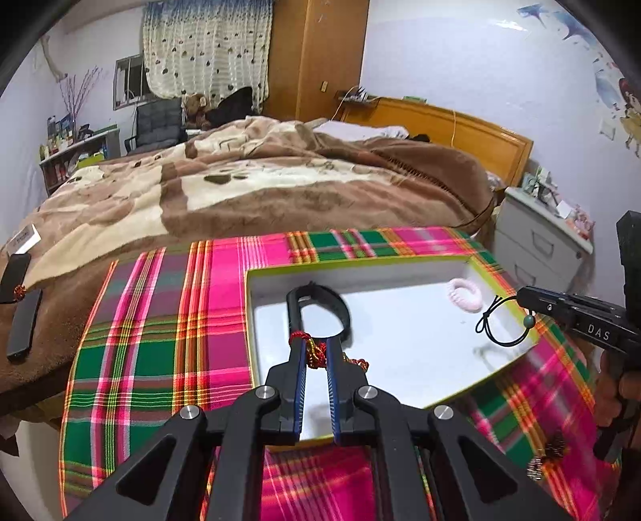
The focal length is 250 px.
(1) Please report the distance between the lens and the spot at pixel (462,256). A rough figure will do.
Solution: That's 11 inches.
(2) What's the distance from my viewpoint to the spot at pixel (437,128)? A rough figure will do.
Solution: That's 44 inches.
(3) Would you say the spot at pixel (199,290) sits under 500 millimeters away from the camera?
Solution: yes
